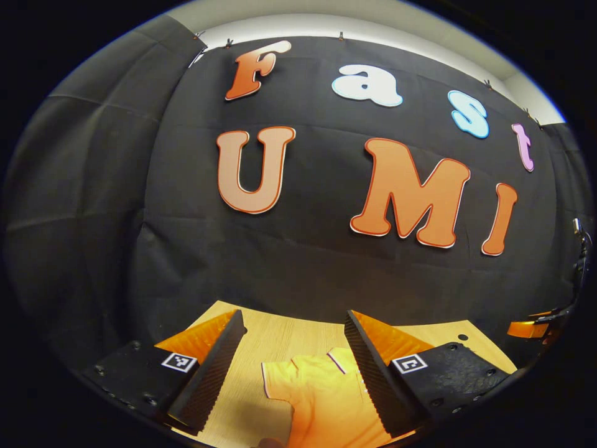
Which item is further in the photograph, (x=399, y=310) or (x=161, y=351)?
(x=399, y=310)

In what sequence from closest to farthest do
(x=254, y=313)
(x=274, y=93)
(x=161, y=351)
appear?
1. (x=161, y=351)
2. (x=274, y=93)
3. (x=254, y=313)

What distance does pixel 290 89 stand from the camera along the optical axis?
20.29 inches

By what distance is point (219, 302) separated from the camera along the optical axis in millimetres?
700

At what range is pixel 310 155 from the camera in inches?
21.74

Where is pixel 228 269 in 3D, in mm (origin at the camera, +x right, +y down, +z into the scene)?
(-262, 191, 695)

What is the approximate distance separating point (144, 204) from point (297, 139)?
0.607 meters

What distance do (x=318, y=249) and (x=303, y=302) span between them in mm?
235

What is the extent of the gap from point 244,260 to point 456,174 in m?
0.758

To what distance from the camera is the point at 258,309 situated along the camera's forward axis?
702mm

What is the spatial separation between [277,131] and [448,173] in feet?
1.730

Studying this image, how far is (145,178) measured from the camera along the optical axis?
55.6 cm

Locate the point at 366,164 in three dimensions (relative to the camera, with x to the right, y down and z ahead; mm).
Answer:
(193, -192, 519)

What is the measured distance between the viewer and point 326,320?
0.661 metres

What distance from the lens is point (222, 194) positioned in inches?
25.76

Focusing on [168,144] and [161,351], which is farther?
[168,144]

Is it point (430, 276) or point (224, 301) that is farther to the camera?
point (224, 301)

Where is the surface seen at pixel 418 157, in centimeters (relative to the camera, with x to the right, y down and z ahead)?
(34.3, -21.8, 46.7)

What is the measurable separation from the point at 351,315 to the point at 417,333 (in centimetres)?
70.8

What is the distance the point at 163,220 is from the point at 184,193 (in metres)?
0.138

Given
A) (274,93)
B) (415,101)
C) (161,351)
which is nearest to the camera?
(161,351)

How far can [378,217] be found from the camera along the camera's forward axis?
0.544 meters

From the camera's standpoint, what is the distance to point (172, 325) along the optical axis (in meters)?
0.619
